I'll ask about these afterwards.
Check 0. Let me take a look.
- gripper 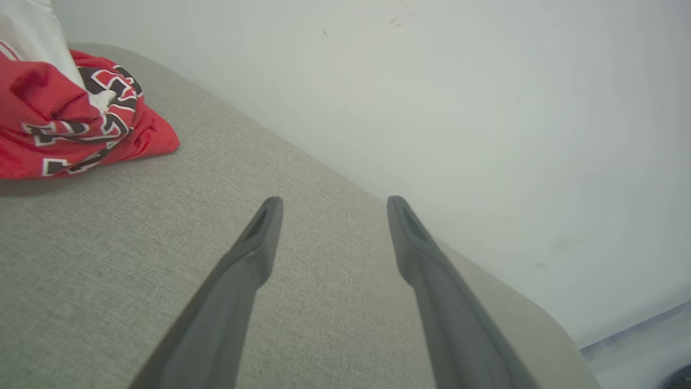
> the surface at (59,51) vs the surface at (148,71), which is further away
The surface at (148,71)
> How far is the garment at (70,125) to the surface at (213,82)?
About 19.7in
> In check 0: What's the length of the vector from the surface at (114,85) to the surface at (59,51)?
About 1.8in
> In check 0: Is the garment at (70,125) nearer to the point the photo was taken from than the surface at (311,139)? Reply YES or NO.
YES
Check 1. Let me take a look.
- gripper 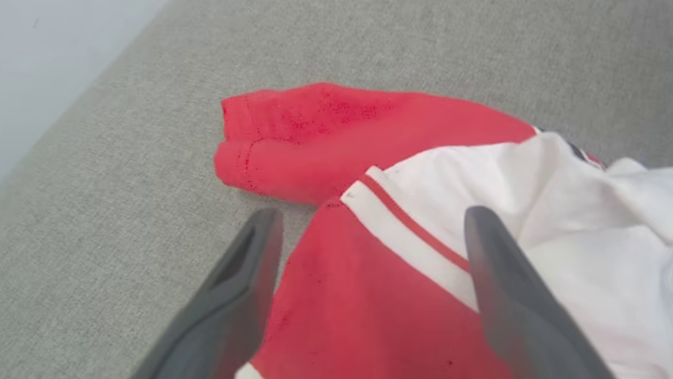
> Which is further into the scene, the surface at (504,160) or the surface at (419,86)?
The surface at (419,86)
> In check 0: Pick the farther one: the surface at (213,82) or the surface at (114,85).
The surface at (213,82)
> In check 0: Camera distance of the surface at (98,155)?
About 8.4in
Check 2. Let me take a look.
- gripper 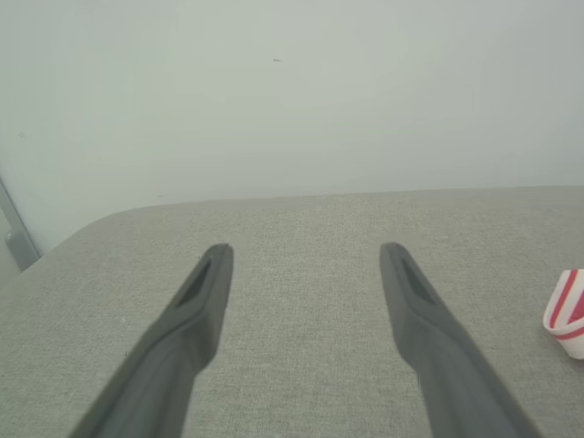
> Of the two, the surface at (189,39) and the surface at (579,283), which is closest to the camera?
The surface at (579,283)
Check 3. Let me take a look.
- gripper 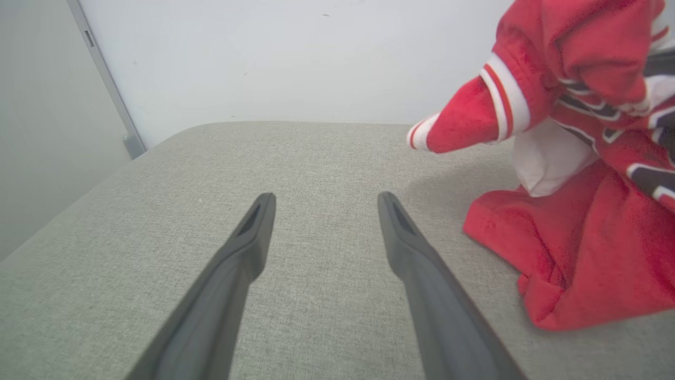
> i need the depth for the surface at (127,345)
About 6.7in
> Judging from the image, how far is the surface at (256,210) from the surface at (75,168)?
About 32.3in
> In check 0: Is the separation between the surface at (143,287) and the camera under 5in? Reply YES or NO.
NO
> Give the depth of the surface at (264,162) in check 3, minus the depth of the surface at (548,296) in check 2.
3.1in
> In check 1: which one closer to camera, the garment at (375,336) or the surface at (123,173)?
The garment at (375,336)
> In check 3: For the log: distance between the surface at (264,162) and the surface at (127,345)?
About 9.0in
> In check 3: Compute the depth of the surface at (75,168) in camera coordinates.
About 24.5in
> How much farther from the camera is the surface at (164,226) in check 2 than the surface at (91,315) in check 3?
11.3in
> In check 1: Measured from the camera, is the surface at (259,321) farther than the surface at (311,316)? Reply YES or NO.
NO
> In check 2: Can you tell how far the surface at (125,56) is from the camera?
About 25.6in
